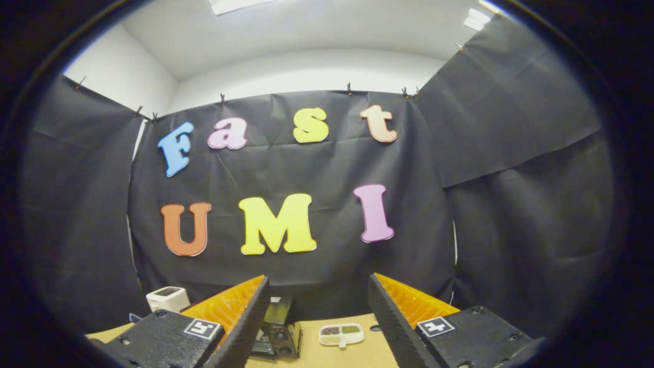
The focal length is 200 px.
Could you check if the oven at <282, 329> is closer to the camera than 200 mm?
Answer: no
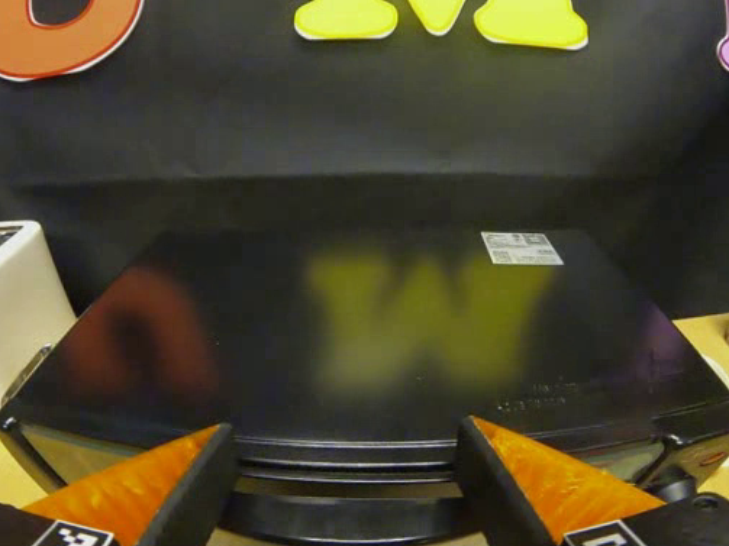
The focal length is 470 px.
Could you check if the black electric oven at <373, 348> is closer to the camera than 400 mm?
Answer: yes
